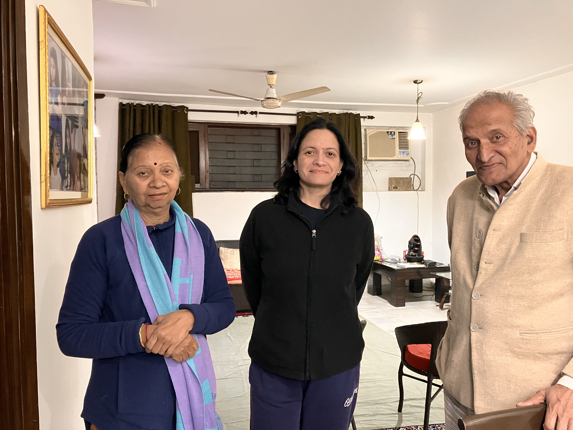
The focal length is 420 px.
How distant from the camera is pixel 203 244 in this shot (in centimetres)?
134

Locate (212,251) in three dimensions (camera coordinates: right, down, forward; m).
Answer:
(-0.24, 0.12, 1.37)

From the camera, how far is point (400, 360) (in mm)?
3697

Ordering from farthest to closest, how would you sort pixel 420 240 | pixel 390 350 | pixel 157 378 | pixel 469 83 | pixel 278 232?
1. pixel 420 240
2. pixel 469 83
3. pixel 390 350
4. pixel 278 232
5. pixel 157 378

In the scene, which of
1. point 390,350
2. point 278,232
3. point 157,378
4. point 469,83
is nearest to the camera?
point 157,378

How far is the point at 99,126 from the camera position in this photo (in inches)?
224

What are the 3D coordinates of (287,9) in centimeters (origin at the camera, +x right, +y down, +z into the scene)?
(1, -144, 296)

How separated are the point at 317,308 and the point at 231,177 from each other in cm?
504

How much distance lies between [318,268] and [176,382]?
23.2 inches

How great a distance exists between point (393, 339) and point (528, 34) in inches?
118

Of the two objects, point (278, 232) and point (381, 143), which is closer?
point (278, 232)

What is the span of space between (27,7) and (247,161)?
521cm

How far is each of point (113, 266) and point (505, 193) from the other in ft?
3.78

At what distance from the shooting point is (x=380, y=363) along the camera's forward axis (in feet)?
12.0

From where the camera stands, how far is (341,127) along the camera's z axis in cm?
636

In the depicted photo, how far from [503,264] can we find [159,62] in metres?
3.87

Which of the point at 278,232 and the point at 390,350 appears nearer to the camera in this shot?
the point at 278,232

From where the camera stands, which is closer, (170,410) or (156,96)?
(170,410)

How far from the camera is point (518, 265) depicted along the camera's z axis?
3.83 feet

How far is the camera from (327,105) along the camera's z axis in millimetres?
6227

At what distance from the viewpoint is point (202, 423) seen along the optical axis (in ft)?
4.02

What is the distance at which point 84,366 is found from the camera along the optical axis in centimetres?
201

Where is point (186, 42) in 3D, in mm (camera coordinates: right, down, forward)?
(-854, -1477, 3623)
